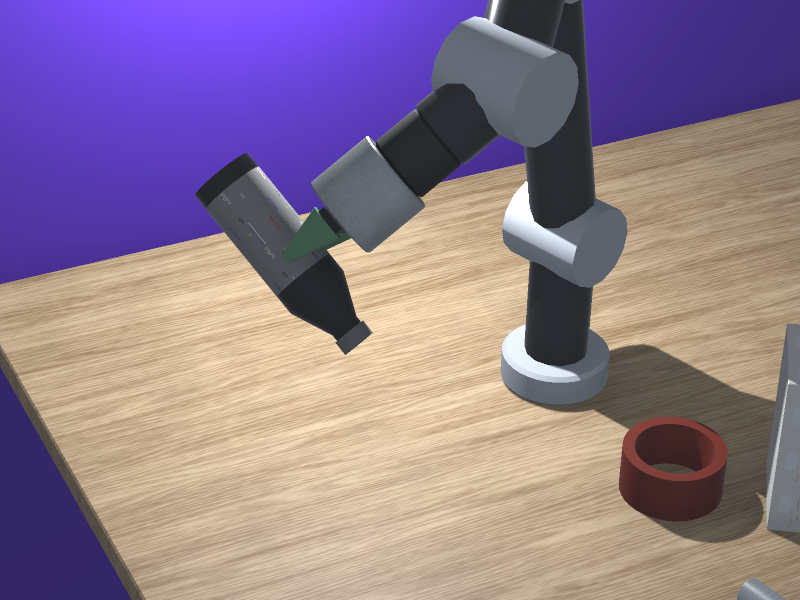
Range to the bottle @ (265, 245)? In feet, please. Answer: 6.0 feet.
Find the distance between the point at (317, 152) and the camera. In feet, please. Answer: 8.1 feet.
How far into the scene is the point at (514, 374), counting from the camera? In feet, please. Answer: 7.2 feet.
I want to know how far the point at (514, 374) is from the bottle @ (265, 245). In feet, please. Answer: 1.5 feet.
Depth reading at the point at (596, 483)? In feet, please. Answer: 6.9 feet.
